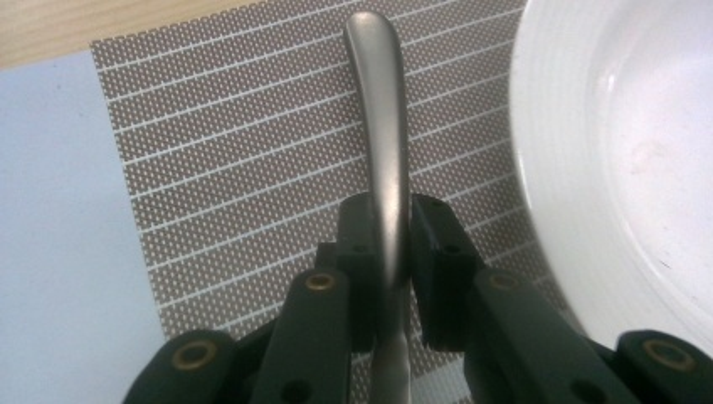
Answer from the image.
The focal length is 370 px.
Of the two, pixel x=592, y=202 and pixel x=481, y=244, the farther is pixel x=481, y=244.
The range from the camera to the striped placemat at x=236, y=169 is 127 mm.
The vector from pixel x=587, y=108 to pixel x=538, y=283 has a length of 59 mm.
